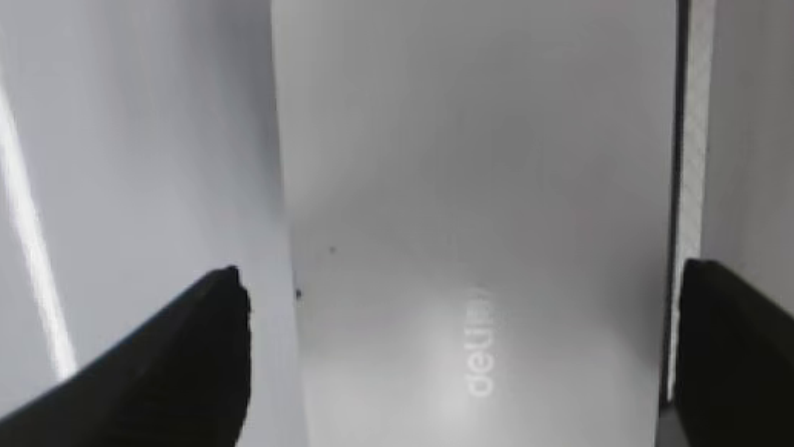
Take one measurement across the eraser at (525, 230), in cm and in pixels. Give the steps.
True span ~ 6.2 cm
Edges: (289, 230), (667, 230)
Span in pixels = 667 - 289 = 378 px
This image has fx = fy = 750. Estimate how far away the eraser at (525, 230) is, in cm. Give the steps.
Depth = focal length * true span / span in pixels = 750 * 6.2 / 378 = 12.3 cm
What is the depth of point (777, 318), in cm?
9.7
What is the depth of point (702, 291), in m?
0.106
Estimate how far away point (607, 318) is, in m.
0.127
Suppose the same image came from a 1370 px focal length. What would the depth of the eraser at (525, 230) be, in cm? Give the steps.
Depth = focal length * true span / span in pixels = 1370 * 6.2 / 378 = 22.5 cm
